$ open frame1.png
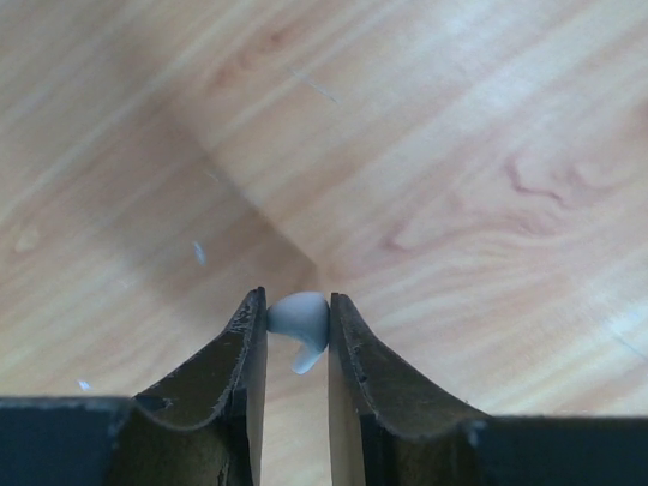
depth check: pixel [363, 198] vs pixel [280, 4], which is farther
pixel [363, 198]
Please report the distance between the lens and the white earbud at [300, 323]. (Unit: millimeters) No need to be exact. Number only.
138
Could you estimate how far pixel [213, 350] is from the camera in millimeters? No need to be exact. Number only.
99
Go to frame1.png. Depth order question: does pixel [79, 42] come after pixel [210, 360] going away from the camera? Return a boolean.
true
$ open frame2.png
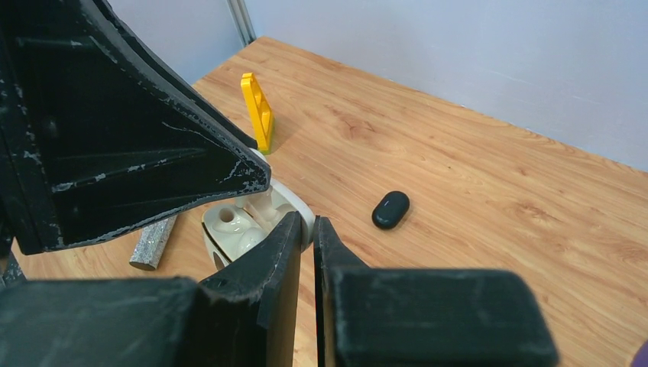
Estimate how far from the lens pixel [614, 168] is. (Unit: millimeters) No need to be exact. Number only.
480
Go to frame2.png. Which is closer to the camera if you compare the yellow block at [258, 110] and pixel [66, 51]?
pixel [66, 51]
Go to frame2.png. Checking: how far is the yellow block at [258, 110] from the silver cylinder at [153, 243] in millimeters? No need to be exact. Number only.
264
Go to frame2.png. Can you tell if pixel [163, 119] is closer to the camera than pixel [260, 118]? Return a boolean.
true
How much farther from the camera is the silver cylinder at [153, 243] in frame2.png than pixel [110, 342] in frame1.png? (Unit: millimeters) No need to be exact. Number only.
327
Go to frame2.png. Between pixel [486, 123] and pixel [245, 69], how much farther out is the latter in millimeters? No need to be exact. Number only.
221
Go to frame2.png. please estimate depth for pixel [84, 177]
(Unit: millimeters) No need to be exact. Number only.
97
